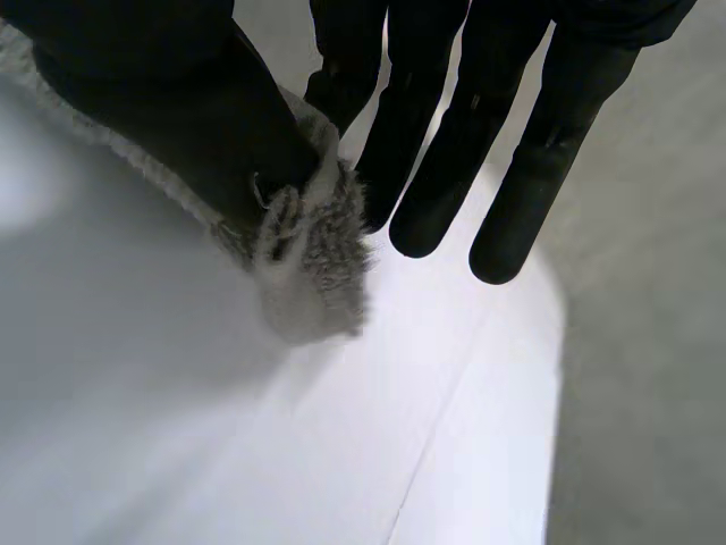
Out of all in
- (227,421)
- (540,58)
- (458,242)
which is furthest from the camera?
(540,58)

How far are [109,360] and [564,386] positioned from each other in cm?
66.3

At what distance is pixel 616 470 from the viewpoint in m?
0.69

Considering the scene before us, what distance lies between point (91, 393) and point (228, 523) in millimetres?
66

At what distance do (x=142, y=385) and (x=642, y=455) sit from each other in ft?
2.44

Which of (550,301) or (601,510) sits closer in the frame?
(550,301)

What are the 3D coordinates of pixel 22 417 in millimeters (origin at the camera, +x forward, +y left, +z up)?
(128, 97, -43)

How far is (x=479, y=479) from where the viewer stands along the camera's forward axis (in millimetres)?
282

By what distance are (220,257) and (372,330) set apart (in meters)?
0.10

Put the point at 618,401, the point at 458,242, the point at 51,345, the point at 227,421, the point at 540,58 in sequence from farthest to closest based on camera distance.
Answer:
the point at 618,401 → the point at 540,58 → the point at 458,242 → the point at 227,421 → the point at 51,345

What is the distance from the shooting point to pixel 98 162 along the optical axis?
0.585 feet

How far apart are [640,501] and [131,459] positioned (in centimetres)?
80.5

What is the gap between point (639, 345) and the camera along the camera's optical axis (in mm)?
595

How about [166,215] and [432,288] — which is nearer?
[166,215]

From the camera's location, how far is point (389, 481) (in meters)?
0.22

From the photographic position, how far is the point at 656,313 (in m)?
0.57

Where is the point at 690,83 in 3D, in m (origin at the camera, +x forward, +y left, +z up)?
(0.465, -0.348, 0.195)

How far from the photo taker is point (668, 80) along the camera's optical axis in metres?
0.47

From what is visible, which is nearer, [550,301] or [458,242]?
[458,242]

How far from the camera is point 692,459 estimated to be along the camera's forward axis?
0.63 metres

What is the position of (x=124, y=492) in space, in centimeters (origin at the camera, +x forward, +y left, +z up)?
(13.9, 7.3, -7.0)

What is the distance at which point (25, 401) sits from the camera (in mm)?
130

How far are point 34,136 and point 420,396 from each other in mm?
230
